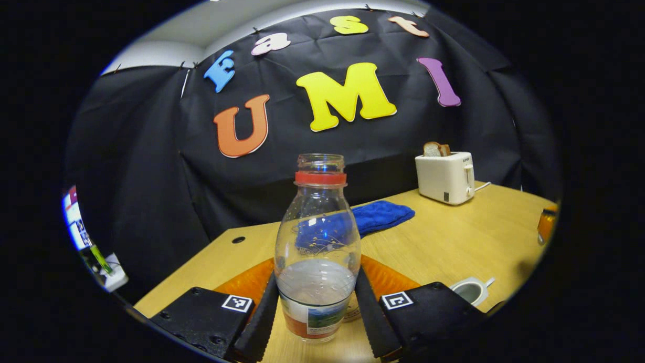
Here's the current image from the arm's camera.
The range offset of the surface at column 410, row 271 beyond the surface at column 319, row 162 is 124 mm.
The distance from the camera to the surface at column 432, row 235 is 294 mm.
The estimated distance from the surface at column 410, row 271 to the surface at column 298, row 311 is 229 mm.
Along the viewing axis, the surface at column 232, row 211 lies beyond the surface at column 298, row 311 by 562 mm.
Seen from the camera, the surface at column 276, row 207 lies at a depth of 621 mm.
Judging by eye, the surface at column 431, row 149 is 473 mm from the camera.
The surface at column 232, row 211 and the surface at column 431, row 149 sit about 830 mm from each other.
